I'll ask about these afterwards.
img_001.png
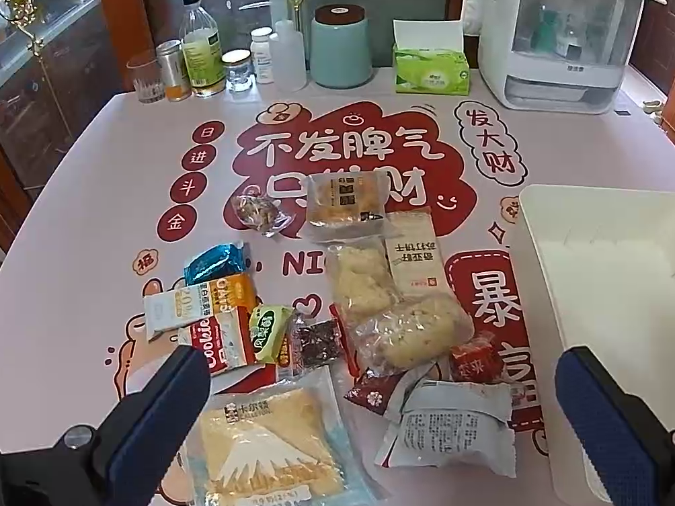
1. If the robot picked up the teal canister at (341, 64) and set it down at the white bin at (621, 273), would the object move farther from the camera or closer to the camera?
closer
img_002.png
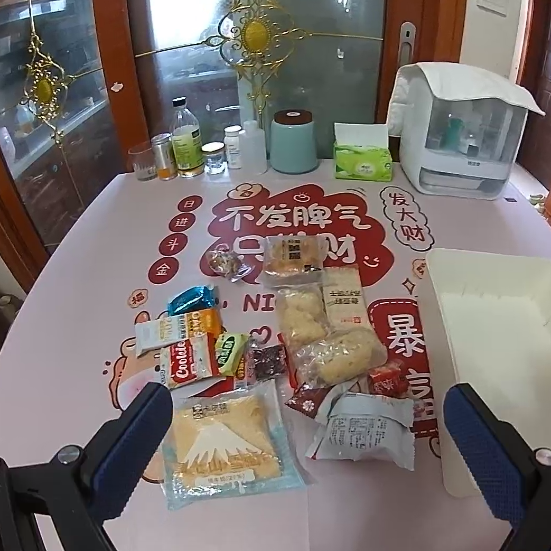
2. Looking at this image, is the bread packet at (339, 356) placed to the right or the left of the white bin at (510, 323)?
left
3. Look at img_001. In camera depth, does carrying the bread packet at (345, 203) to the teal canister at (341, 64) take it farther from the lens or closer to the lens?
farther
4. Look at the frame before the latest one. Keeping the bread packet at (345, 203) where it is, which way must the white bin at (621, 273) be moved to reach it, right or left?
left
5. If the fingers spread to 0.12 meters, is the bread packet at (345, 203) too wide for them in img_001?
nope
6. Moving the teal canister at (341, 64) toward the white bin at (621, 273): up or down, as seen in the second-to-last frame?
down
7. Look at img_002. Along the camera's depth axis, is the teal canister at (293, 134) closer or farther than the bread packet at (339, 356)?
farther
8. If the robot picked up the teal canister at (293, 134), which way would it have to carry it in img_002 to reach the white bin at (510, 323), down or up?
down
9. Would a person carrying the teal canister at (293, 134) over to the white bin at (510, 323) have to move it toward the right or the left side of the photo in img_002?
right
